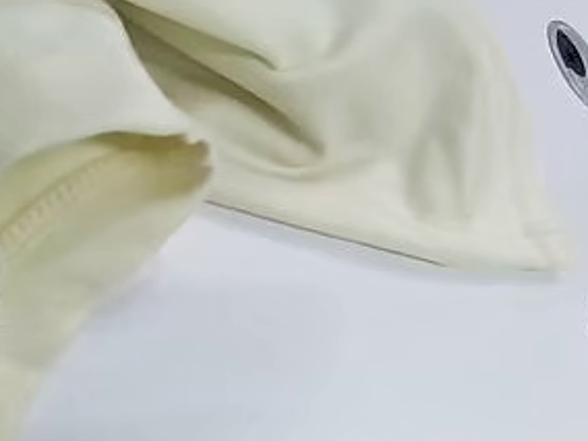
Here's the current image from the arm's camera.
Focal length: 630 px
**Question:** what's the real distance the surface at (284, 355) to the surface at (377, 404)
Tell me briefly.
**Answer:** The distance from the surface at (284, 355) to the surface at (377, 404) is 0.033 m.

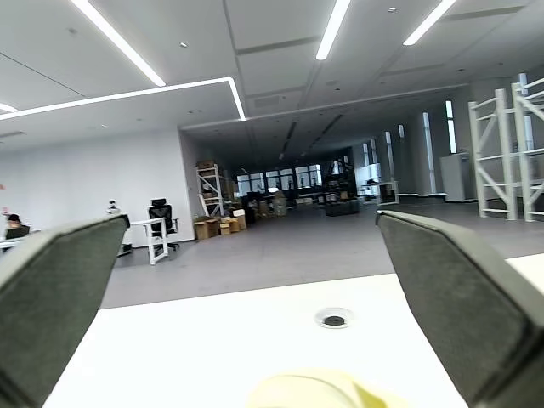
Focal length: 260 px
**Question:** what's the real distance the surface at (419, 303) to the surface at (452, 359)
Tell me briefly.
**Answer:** The distance from the surface at (419, 303) to the surface at (452, 359) is 0.016 m.

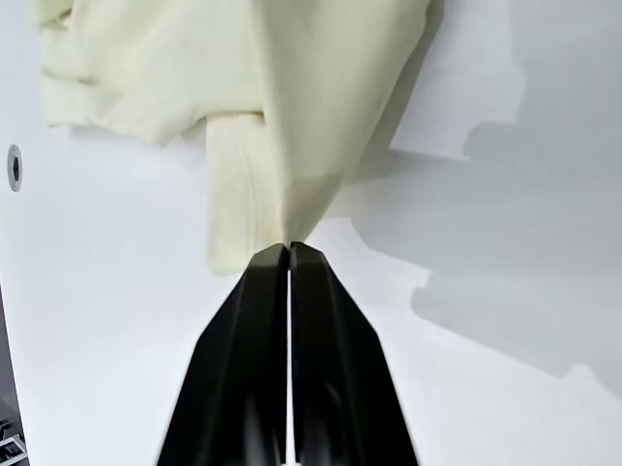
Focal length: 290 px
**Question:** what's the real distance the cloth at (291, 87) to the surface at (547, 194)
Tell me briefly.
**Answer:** The distance from the cloth at (291, 87) to the surface at (547, 194) is 0.097 m.

